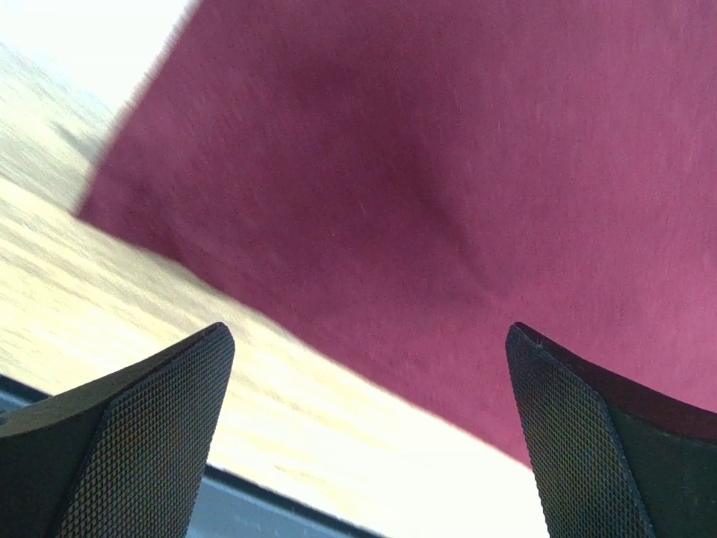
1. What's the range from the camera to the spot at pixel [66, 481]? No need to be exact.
It's roughly 8 centimetres from the lens.
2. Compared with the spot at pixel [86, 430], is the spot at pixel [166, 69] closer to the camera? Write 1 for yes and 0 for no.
0
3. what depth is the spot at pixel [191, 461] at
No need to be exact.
Close to 12 centimetres.
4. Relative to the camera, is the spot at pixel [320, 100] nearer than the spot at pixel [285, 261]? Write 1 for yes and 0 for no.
1
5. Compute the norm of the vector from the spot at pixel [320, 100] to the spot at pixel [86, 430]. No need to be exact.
I'd say 9 centimetres.
